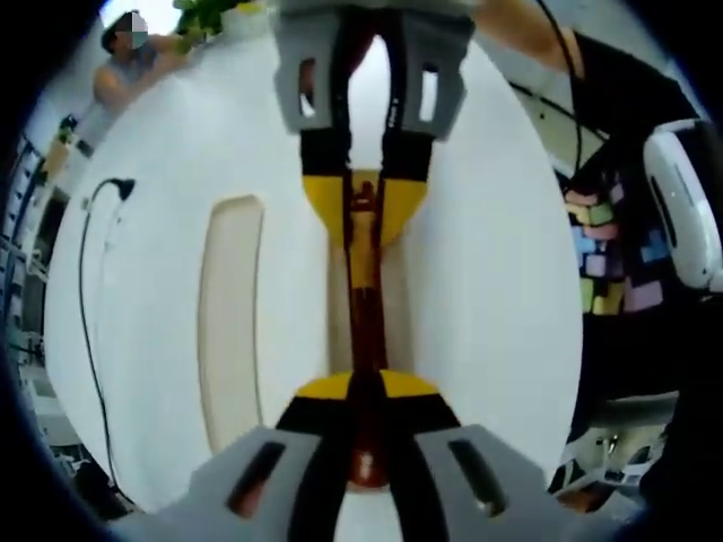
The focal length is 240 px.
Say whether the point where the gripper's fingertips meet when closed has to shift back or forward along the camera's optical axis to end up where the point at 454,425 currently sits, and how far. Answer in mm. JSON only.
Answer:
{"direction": "back", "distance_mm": 64}

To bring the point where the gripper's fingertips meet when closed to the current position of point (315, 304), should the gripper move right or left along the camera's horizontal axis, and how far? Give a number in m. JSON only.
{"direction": "left", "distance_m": 0.035}

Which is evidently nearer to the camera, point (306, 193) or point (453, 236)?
point (306, 193)

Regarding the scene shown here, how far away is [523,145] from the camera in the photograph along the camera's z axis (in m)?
0.220

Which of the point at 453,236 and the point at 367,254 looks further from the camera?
the point at 453,236

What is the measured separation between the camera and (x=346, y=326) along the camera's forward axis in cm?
16.0

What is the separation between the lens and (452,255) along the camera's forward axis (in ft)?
0.577

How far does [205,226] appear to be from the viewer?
0.181 m

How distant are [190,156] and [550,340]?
1.447 ft

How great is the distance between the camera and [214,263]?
0.172 m

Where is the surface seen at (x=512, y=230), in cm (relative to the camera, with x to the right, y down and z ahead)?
(13.0, -3.5, 18.4)

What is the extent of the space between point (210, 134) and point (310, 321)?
0.901 feet

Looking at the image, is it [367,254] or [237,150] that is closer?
[367,254]

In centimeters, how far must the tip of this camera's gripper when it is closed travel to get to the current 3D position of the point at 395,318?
4.6

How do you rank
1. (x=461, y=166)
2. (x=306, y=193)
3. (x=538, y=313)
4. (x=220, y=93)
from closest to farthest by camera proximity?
(x=306, y=193) → (x=538, y=313) → (x=461, y=166) → (x=220, y=93)

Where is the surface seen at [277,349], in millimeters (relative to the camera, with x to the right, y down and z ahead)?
(-65, 57, 155)

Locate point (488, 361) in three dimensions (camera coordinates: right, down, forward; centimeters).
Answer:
(9.1, 7.0, 15.3)

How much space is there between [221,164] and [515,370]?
1.127ft

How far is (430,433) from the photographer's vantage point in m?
0.057

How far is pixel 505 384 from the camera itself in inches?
5.81

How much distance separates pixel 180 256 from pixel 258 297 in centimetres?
10.2

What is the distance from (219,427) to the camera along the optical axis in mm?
133

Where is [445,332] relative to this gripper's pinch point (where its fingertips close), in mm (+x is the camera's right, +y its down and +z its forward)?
(58, -6, 35)

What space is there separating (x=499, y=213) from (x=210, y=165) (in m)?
0.304

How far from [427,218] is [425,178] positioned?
0.083 meters

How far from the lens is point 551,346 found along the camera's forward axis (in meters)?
0.155

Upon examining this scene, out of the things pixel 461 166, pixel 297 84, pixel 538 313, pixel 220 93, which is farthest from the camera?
pixel 220 93
